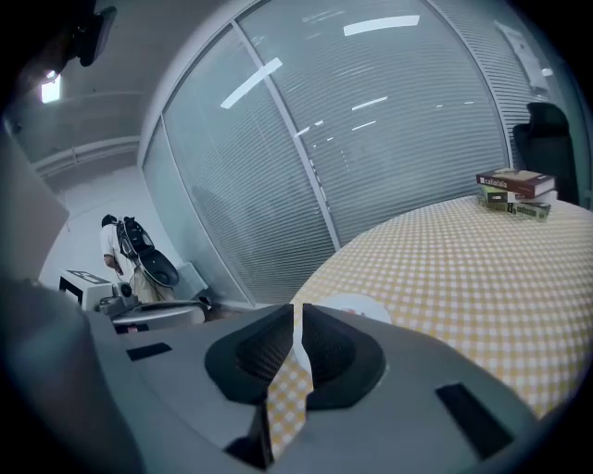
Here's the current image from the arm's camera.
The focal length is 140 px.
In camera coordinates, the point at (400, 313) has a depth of 7 inches.
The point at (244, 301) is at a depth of 58 inches.
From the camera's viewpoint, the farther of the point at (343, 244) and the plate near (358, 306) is the point at (343, 244).
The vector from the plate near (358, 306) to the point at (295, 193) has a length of 25 inches.
